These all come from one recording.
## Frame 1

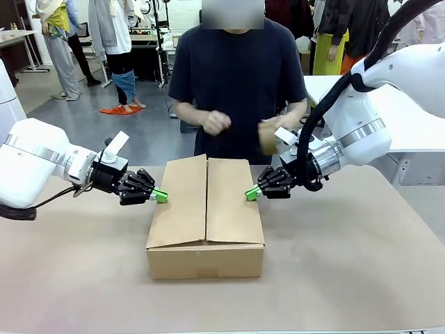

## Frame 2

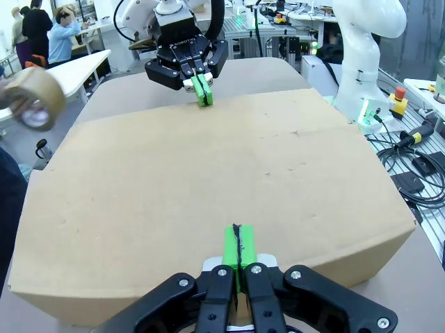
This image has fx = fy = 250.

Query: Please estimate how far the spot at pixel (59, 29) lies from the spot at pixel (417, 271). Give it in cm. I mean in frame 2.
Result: 334.7
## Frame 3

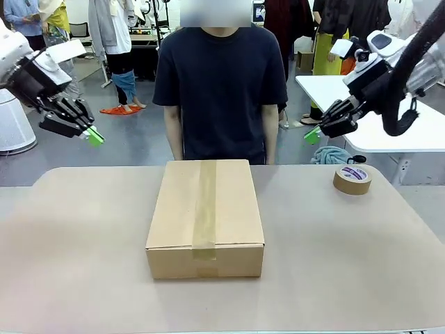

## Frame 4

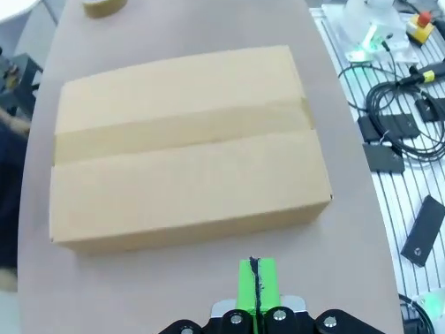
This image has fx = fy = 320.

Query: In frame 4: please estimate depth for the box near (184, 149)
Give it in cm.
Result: 39.2
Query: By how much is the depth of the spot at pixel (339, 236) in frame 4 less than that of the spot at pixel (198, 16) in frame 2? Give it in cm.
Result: 125.3
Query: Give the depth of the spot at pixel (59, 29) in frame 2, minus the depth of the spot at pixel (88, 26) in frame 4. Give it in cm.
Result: 150.1
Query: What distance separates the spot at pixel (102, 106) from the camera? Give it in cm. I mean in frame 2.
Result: 58.5
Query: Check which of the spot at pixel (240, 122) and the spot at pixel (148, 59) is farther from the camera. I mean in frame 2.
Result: spot at pixel (148, 59)
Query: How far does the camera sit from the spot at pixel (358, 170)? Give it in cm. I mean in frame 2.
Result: 20.1
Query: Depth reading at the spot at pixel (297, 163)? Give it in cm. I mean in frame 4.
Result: 37.6
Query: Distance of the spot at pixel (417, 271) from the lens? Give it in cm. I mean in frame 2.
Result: 21.8
